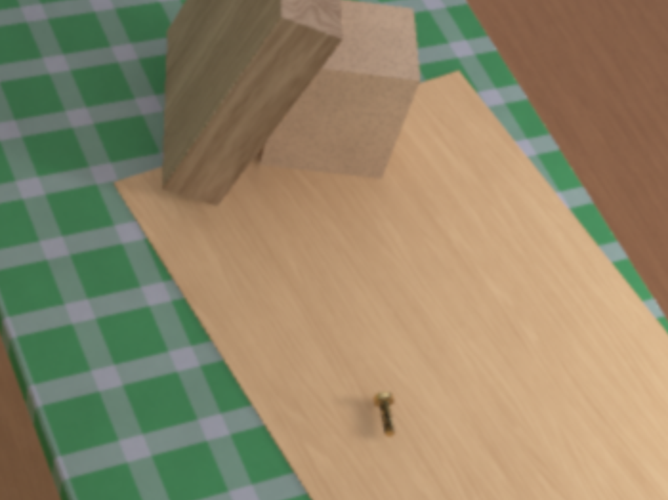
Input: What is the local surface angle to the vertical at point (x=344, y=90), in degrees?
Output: about 0 degrees
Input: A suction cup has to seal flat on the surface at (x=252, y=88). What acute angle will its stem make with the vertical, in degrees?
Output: about 90 degrees
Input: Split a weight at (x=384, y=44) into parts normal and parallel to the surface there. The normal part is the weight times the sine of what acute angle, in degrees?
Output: about 90 degrees
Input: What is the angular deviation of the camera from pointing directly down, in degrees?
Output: about 39 degrees
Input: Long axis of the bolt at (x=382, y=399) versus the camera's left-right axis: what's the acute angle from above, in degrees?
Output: about 82 degrees
